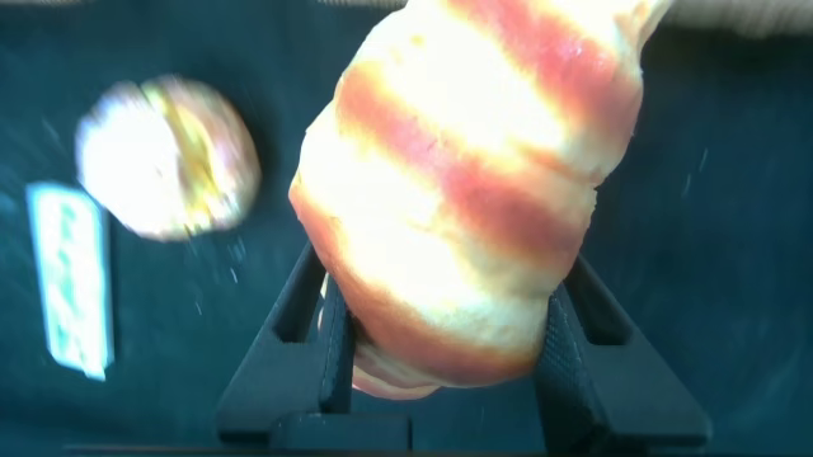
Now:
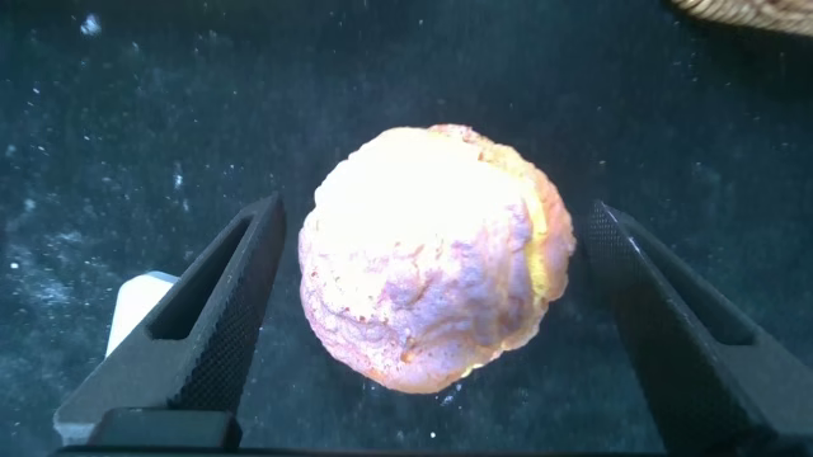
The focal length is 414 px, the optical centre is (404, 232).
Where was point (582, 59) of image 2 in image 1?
[264, 26]
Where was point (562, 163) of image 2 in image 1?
[268, 96]
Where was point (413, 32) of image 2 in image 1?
[162, 21]
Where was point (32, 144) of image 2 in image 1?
out of view
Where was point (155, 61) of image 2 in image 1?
[24, 53]
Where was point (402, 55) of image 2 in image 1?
[159, 36]
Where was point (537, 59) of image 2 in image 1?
[238, 29]
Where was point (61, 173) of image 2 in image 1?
out of view
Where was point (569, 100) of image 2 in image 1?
[263, 55]
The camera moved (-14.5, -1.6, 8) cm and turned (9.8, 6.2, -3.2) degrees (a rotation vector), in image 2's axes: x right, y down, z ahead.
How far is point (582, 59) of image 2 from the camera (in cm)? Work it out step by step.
Same point in image 1: (264, 26)
Lens distortion: small
With the camera's turn undone = (264, 26) rotated by (-9.8, -6.2, 3.2) degrees = (233, 94)
Shift in x = 233 - 582 = -349 px
Pixels from centre = 233 - 404 = -171 px
Depth = (focal length * move right - pixels from centre * move ahead) / shift = (414 * (-14.5) - (-171) * 8) / (-349) = (-6003 - (-1368)) / (-349) = -4635 / (-349) = 13.3 cm
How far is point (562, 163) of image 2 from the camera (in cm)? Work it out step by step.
Same point in image 1: (268, 96)
Lens distortion: small
With the camera's turn undone = (268, 96) rotated by (-9.8, -6.2, 3.2) degrees = (229, 159)
Shift in x = 229 - 562 = -333 px
Pixels from centre = 229 - 404 = -175 px
Depth = (focal length * move right - pixels from centre * move ahead) / shift = (414 * (-14.5) - (-175) * 8) / (-333) = (-6003 - (-1400)) / (-333) = -4603 / (-333) = 13.8 cm
